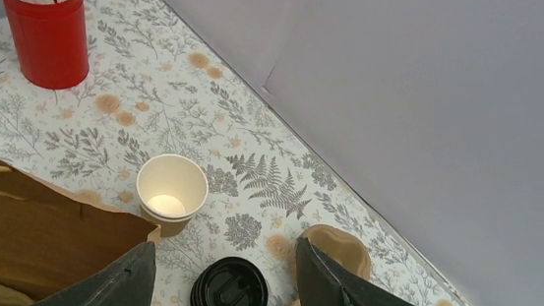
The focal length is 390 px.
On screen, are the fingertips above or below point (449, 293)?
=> Above
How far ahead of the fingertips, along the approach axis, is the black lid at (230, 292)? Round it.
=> Roughly 6 in
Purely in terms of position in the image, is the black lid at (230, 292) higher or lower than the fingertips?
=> Lower
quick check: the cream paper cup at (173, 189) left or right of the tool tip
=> Left
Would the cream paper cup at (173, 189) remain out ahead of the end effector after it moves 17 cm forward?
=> Yes
